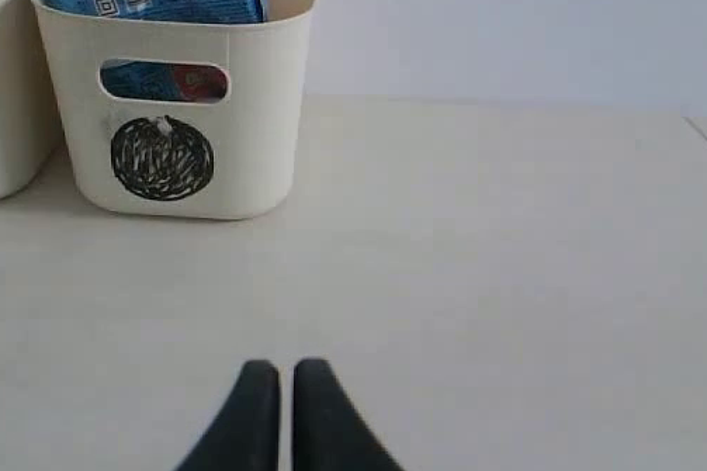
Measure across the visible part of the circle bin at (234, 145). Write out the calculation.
True size: about 15.7 cm
Opposite edges: (64, 120), (304, 65)
Size in the image = sqrt((304 - 64)^2 + (120 - 65)^2) = 246 px
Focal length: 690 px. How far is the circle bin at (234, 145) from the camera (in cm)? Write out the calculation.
Distance from the camera = focal length * true size / size in the image = 690 * 15.7 / 246 = 44.0 cm
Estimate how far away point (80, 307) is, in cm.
40.3
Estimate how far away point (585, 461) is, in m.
0.326
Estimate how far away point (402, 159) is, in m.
0.567
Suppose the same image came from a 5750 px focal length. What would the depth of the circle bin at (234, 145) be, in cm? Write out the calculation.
Distance from the camera = focal length * true size / size in the image = 5750 * 15.7 / 246 = 367.0 cm
